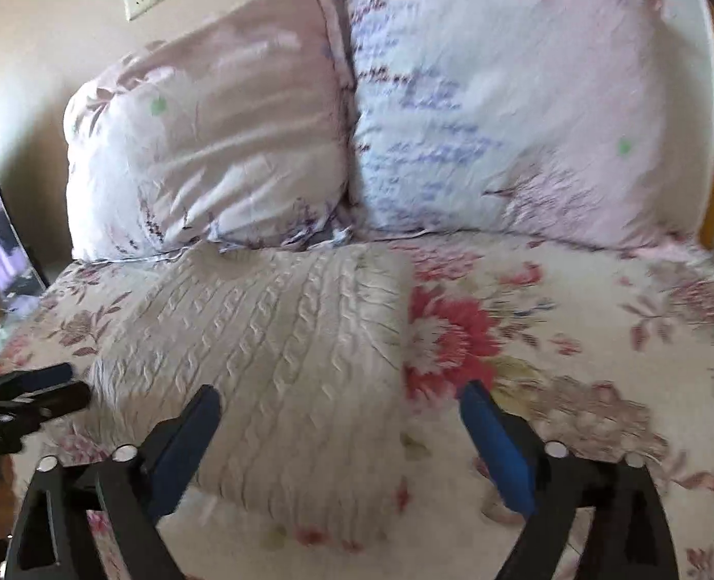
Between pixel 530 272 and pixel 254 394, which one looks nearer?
pixel 254 394

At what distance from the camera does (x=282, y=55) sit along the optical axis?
270 mm

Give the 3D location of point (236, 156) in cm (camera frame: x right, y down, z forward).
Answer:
(-13.0, -14.8, 30.8)

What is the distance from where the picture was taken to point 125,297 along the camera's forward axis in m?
0.339

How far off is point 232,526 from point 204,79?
407mm

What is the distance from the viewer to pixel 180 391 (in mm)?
149

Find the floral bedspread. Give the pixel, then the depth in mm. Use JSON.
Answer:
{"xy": [573, 376], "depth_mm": 176}

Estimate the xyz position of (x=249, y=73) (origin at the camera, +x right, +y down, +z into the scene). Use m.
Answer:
(-0.114, -0.238, 0.271)

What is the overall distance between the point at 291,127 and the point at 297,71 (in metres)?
0.069

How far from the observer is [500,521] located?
0.374 ft

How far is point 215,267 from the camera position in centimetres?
28.1

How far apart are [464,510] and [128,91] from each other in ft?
1.727

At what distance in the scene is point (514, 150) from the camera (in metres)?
0.260

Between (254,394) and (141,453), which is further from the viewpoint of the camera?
(254,394)

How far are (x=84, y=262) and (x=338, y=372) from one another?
1.880 ft

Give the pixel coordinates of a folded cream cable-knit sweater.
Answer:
[270,355]

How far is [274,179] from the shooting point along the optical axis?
0.315 meters

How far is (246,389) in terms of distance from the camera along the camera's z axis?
0.152 m

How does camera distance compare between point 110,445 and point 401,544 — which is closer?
point 401,544
